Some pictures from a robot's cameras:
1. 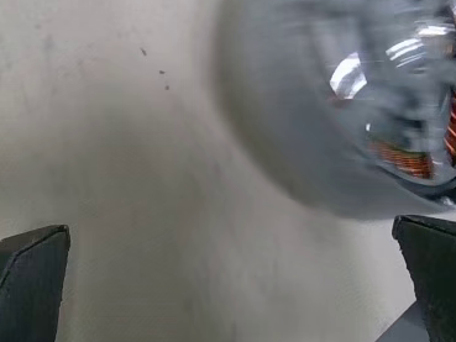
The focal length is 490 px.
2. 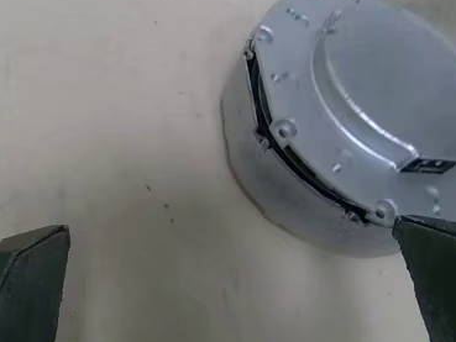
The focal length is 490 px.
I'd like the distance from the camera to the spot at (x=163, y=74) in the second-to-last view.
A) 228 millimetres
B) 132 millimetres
B) 132 millimetres
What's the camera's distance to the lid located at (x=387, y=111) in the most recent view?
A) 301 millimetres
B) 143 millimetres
B) 143 millimetres
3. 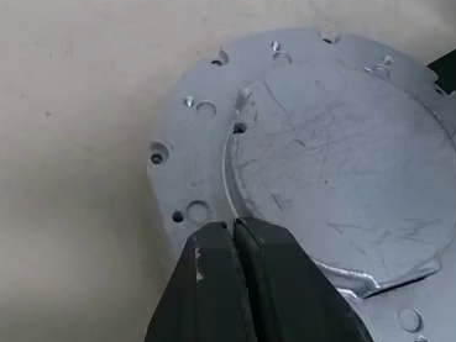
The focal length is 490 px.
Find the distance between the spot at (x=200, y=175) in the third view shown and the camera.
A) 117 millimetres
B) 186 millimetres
A) 117 millimetres
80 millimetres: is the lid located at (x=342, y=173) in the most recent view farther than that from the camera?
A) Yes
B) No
A) Yes
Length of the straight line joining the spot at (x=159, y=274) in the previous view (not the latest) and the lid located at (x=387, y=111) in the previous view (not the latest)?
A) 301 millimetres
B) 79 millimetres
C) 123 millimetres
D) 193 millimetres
B) 79 millimetres
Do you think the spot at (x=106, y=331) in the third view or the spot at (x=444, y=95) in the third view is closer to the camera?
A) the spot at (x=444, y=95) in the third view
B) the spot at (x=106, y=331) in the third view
B) the spot at (x=106, y=331) in the third view
